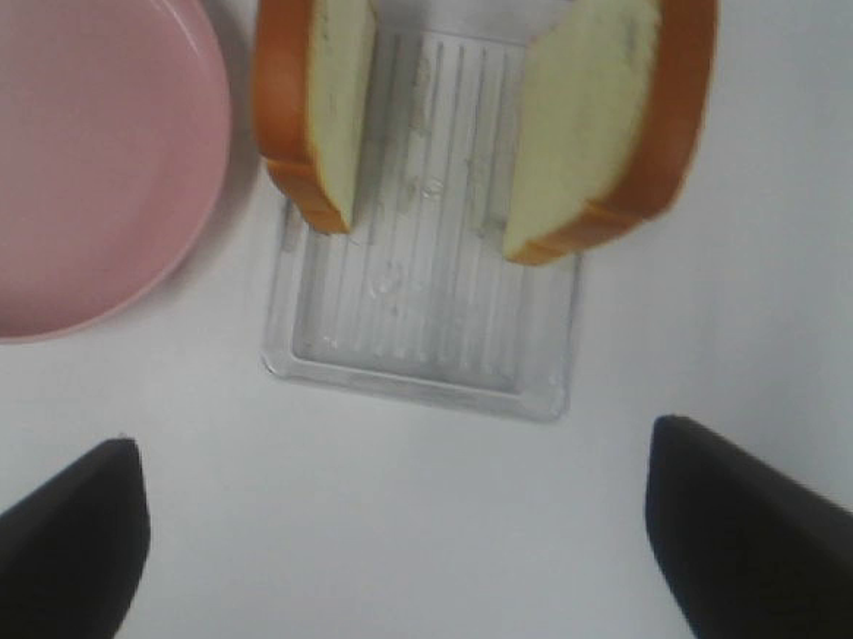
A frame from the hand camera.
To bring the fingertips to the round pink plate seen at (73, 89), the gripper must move 0.14 metres to the left, 0.04 metres up and 0.26 metres forward.
